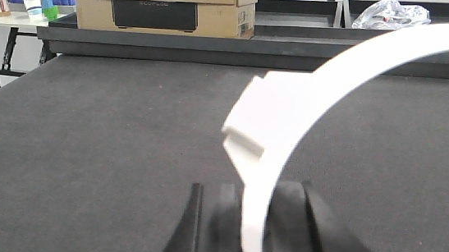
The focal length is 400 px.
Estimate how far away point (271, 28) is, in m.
1.26
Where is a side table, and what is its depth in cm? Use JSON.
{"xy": [25, 14], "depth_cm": 175.5}
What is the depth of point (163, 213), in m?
0.58
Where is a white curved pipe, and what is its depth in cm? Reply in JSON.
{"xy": [317, 88], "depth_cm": 10.0}
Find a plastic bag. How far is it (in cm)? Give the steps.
Location: (387, 14)
Edges: (360, 14), (428, 14)
Apparent size = 428 − 360 = 68 px
Physical size ≈ 26.4 cm
Depth = focal length × physical size / apparent size = 400 × 26.4 / 68 = 155.3 cm
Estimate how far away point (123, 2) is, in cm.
110.6
